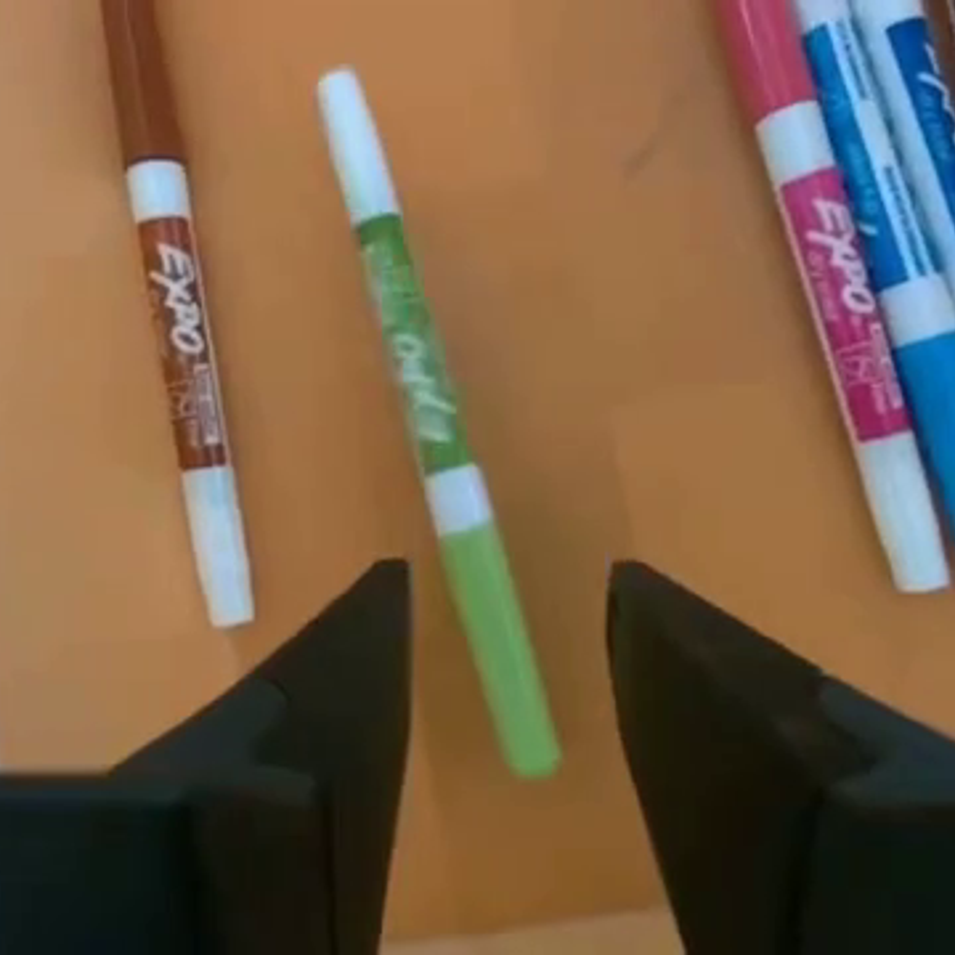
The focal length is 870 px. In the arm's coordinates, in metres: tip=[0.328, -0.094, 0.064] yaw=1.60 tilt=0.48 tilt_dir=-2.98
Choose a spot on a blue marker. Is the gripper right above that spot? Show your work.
Blue marker: at (935, 348)
Where the gripper would land: (504, 617)
Error right in the picture ≈ 0.072 m
Error up in the picture ≈ 0.046 m
Picture right, in the arm's axes = (cos(yaw), sin(yaw)) = (cos(1.60), sin(1.60)) = (-0.029, 1.000)
Picture up, in the arm's axes = (-sin(yaw), cos(yaw)) = (-1.000, -0.029)
Move = error right × picture right + error up × picture up = 0.072 × (-0.029, 1.000) + 0.046 × (-1.000, -0.029) = (-0.048, 0.071) m
Goal = tip + move = (0.328, -0.094) + (-0.048, 0.071) = (0.280, -0.023) m
Distance to move = √((-0.048)² + 0.071²) = 0.086 m
Lined up (within 0.02 m)? 0.086 ≥ 0.02, so no
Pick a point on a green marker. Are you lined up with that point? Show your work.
Green marker: at (462, 515)
Where the gripper would land: (504, 617)
Error right in the picture ≈ -0.007 m
Error up in the picture ≈ 0.018 m
Picture right, in the arm's axes = (cos(yaw), sin(yaw)) = (cos(1.60), sin(1.60)) = (-0.029, 1.000)
Picture up, in the arm's axes = (-sin(yaw), cos(yaw)) = (-1.000, -0.029)
Move = error right × picture right + error up × picture up = -0.007 × (-0.029, 1.000) + 0.018 × (-1.000, -0.029) = (-0.018, -0.008) m
Goal = tip + move = (0.328, -0.094) + (-0.018, -0.008) = (0.310, -0.102) m
Distance to move = √((-0.018)² + (-0.008)²) = 0.01970 m
Lined up (within 0.02 m)? 0.01970 < 0.02, so yes
